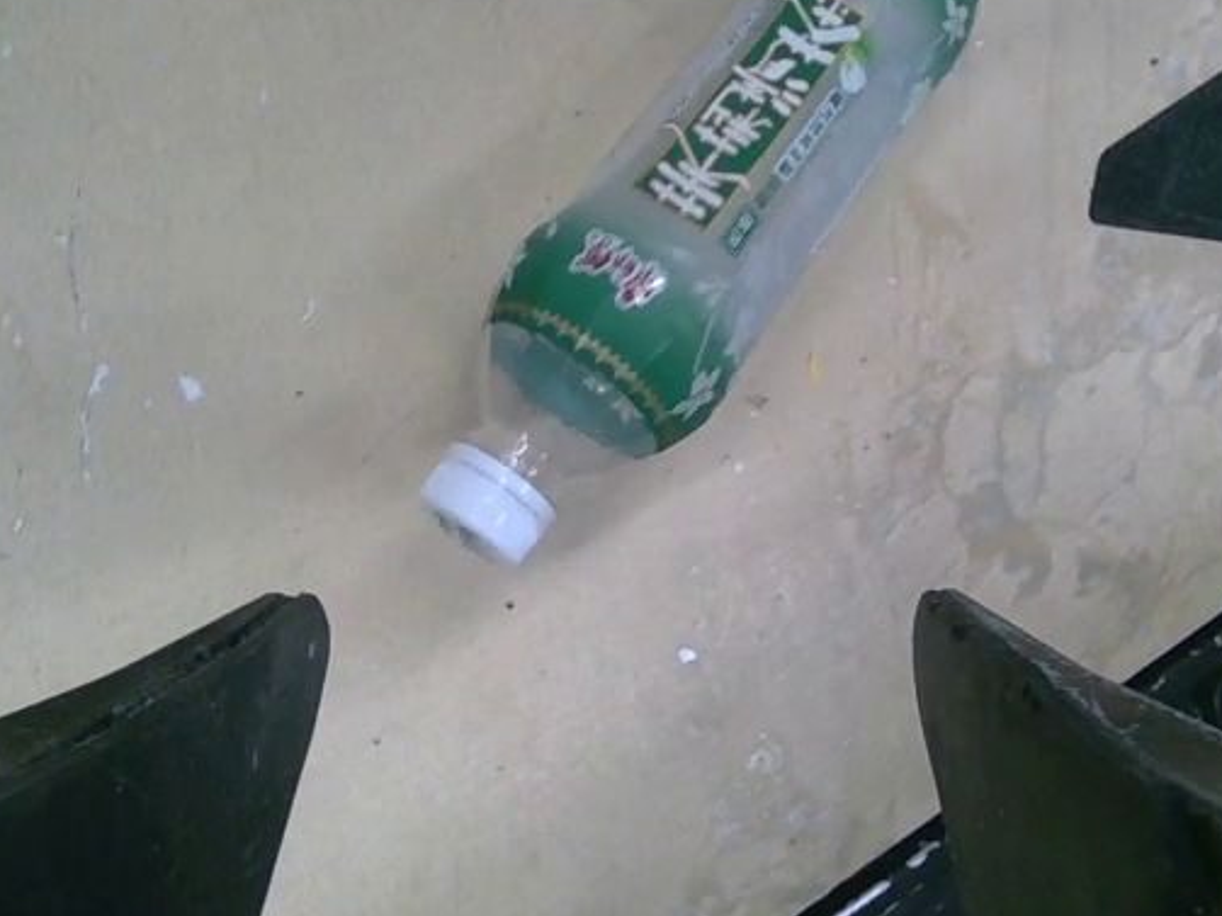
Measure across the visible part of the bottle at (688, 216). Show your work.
Physical size ≈ 5.6 cm
Endpoints: (606, 159), (790, 286)
Size in the image = √((790 − 606)² + (286 − 159)²) = 224 px
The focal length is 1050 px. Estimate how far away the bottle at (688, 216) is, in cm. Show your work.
Depth = focal length × physical size ÷ size in the image = 1050 × 5.6 ÷ 224 = 26.2 cm
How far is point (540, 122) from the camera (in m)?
0.314
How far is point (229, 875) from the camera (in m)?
0.116
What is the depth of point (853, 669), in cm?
35.3
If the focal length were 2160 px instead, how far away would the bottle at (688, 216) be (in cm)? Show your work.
Depth = focal length × physical size ÷ size in the image = 2160 × 5.6 ÷ 224 = 54.0 cm
